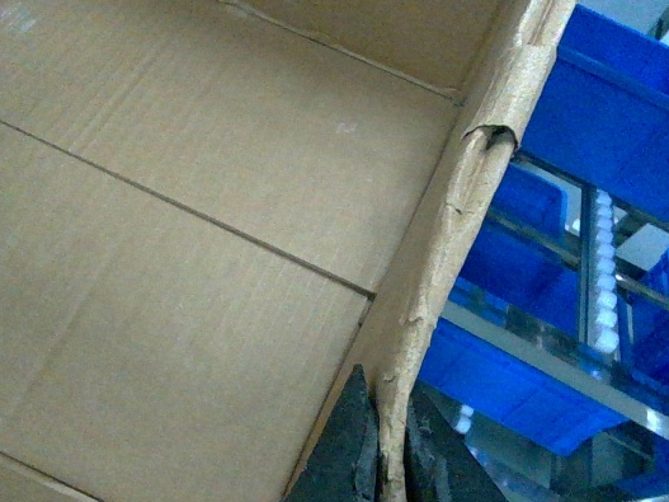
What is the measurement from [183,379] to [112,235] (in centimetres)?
8.7

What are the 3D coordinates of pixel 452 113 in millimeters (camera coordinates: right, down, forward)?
(73, -85, 316)

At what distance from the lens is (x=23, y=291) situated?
0.254 metres

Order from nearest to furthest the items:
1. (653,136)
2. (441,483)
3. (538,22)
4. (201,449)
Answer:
(441,483), (538,22), (201,449), (653,136)

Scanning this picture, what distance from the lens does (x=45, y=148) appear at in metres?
0.285

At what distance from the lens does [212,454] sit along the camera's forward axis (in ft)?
0.772

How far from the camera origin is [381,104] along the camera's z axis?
1.061ft

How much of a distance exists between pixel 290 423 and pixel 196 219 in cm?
12.0

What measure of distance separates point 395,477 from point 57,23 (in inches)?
13.90

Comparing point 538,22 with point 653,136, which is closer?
point 538,22

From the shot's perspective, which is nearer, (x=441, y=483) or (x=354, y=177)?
(x=441, y=483)

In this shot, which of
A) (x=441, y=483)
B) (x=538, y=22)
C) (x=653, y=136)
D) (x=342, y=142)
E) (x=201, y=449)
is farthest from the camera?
(x=653, y=136)

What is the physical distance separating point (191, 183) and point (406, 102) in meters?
0.144

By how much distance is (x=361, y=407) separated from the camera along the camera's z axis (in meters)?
0.080

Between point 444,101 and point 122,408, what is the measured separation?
10.20 inches

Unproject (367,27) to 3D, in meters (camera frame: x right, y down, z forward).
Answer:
(0.020, -0.139, 0.317)

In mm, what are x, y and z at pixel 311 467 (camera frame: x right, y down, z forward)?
(-3, 30, 70)

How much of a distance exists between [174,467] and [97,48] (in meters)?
0.252

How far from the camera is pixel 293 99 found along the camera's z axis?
0.318m

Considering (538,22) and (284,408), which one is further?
(284,408)

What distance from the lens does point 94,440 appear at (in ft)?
0.762

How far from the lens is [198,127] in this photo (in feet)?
0.991

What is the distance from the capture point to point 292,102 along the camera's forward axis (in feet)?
1.039
